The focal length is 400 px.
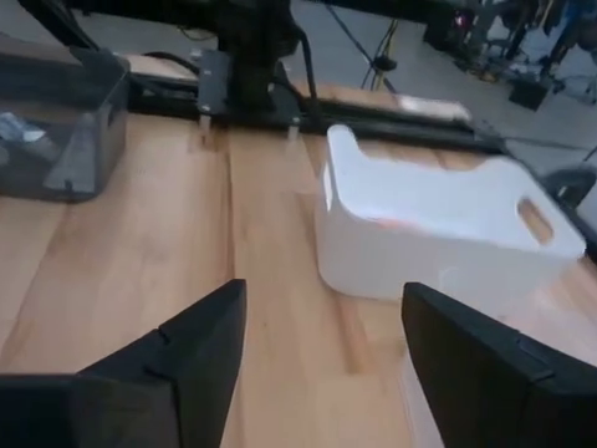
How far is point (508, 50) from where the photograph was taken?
12.160 feet

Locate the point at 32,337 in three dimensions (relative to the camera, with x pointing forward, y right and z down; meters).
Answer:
(0.241, -0.161, 0.069)

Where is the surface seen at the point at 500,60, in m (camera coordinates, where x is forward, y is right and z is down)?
(3.705, 1.849, -1.497)

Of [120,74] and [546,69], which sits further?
[546,69]

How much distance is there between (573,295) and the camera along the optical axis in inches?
15.20

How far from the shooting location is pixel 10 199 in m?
0.324

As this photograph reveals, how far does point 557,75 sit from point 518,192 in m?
4.299

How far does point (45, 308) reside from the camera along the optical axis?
0.847 ft

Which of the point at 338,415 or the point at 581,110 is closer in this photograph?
the point at 338,415

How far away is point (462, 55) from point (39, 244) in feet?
14.067

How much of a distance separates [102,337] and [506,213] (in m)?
0.357

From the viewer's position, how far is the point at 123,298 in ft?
0.911

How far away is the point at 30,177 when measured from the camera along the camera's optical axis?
314mm

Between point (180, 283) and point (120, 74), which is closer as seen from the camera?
point (180, 283)

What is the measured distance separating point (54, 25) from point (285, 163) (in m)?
0.271

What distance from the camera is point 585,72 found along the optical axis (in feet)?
12.865

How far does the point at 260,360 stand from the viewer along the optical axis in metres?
0.264

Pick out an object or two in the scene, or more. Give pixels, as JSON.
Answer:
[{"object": "white tray", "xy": [435, 230]}]
